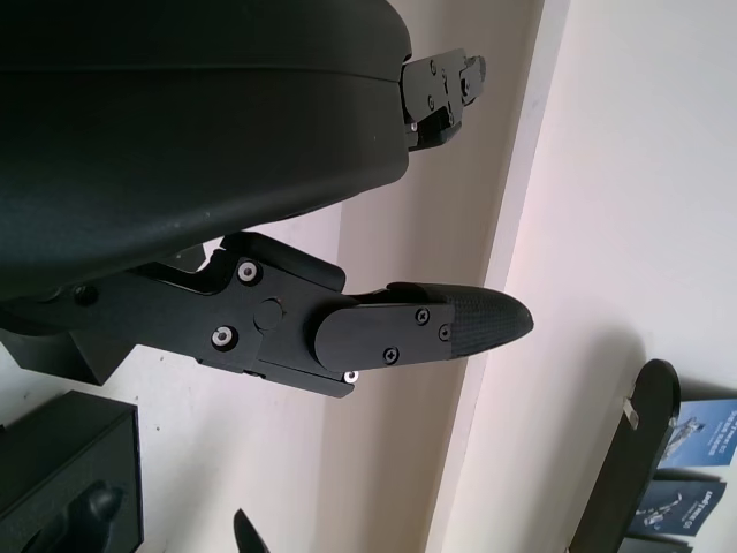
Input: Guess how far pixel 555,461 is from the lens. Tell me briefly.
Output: Estimated at 9.1 inches.
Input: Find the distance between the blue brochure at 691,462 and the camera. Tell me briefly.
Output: 7.8 inches from the camera.
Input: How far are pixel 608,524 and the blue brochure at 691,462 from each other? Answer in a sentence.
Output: The distance is about 2.0 inches.
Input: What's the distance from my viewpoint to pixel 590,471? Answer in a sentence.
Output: It's about 9.1 inches away.
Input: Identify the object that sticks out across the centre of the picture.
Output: It is a jointed robot finger with a ridged, rounded tip.
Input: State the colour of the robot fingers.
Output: The robot fingers are black.
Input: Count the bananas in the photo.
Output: There are no bananas in the photo.
